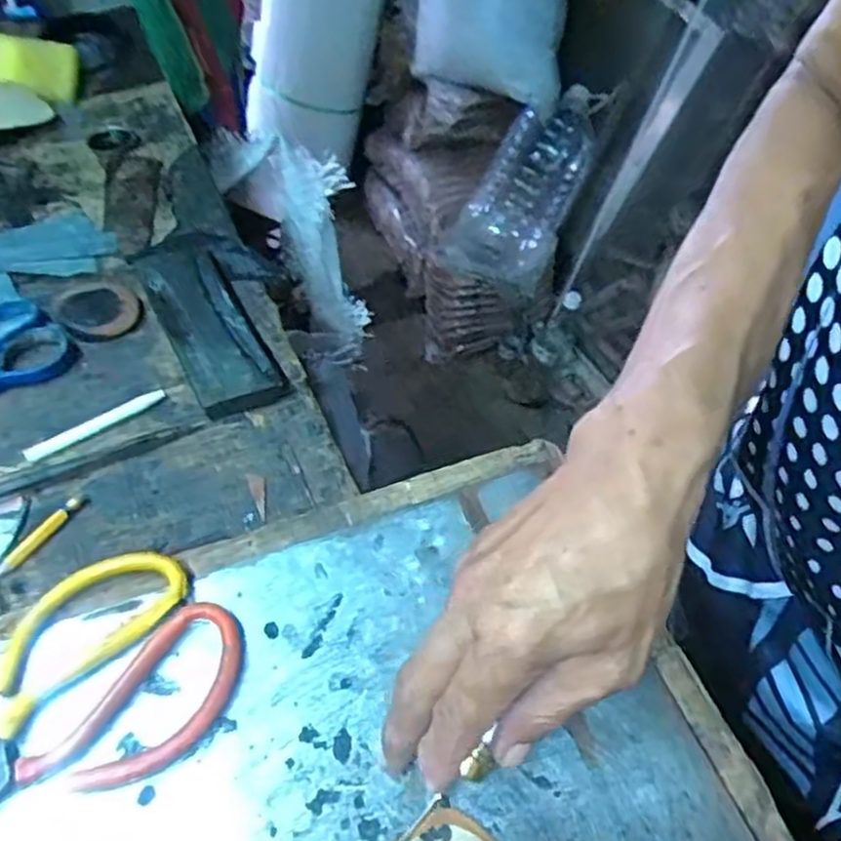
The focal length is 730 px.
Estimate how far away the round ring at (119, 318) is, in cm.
50.8
